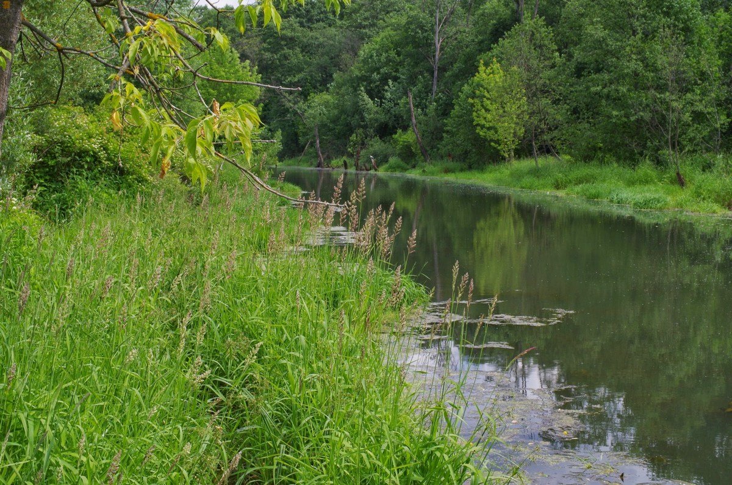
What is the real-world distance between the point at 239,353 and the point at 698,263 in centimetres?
985

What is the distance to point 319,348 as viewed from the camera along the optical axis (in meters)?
4.61

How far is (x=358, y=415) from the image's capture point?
154 inches

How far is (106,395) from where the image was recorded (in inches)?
137

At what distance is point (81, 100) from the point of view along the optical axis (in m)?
16.0

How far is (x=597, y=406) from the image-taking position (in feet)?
19.1

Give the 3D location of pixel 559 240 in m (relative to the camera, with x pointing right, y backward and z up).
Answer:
(3.97, -15.25, 0.05)

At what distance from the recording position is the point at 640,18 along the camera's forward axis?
27.2 m

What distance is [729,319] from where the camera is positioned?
28.8 ft

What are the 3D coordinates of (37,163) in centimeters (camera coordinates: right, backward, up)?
(-477, -1075, 114)

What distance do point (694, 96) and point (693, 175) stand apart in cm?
288

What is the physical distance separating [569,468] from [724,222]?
15439mm

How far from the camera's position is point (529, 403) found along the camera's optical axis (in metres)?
5.79

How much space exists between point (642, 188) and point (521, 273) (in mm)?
14763

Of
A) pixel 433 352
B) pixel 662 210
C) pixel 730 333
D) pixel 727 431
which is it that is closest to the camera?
pixel 727 431

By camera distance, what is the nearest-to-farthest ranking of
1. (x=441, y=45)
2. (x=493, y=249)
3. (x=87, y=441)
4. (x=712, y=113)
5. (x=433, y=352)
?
(x=87, y=441) < (x=433, y=352) < (x=493, y=249) < (x=712, y=113) < (x=441, y=45)

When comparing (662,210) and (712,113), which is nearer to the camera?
(662,210)

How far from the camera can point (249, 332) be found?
523cm

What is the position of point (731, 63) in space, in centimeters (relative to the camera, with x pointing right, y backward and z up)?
(1304, -2647, 641)

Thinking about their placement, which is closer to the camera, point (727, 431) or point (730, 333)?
point (727, 431)

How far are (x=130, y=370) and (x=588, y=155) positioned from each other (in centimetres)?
2960

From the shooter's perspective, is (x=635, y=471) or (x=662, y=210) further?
(x=662, y=210)

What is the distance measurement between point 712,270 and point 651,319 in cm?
382
